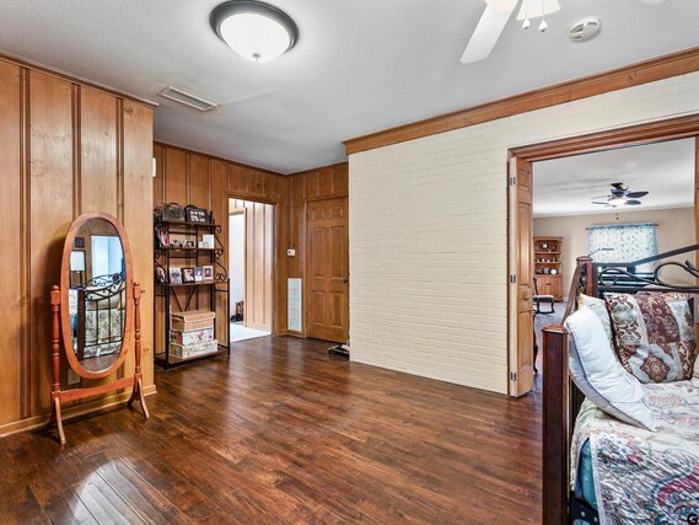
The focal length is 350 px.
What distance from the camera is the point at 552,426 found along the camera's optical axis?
45.5 inches

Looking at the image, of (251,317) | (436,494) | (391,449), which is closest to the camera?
(436,494)

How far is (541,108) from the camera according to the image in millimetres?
3059

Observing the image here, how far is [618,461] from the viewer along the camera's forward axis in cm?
113

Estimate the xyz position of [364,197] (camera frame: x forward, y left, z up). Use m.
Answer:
(4.30, -0.18, 0.79)

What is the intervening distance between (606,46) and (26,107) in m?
4.15

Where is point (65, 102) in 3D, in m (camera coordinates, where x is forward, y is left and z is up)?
(2.82, 2.23, 1.26)

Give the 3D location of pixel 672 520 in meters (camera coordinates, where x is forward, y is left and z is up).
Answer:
(1.03, -0.96, -0.76)

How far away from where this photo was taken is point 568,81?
2.86 meters

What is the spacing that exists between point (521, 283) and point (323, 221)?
3.20 m

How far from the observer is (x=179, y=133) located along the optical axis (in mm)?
4126

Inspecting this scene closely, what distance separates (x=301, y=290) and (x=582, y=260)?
435cm

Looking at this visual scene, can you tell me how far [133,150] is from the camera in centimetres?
318

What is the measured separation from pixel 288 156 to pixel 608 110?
3694 millimetres

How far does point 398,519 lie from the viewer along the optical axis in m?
1.69

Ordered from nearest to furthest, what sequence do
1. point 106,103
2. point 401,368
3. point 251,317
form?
point 106,103
point 401,368
point 251,317

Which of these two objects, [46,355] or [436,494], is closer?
[436,494]

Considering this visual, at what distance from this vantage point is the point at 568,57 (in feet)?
8.25

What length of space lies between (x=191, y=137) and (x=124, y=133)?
1175 millimetres

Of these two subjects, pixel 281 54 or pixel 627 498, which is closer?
pixel 627 498

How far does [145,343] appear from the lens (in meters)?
3.25

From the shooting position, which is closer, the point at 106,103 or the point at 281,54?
the point at 281,54

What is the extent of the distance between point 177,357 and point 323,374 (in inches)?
72.4
